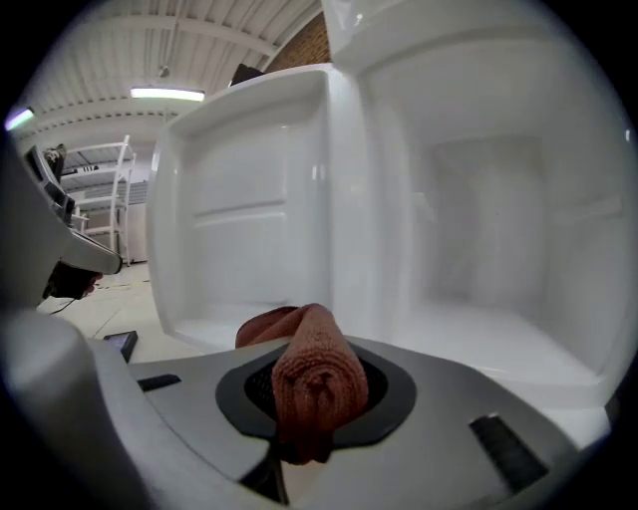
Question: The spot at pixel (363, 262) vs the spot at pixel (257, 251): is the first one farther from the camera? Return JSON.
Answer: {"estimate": false}

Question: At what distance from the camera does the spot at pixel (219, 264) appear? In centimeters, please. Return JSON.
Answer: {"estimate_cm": 17.6}

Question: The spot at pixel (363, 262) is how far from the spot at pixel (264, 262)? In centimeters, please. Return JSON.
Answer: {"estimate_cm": 11.0}

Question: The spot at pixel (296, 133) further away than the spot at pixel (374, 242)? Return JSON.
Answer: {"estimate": true}

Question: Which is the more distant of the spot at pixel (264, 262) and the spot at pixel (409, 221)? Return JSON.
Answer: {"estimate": "spot at pixel (264, 262)"}

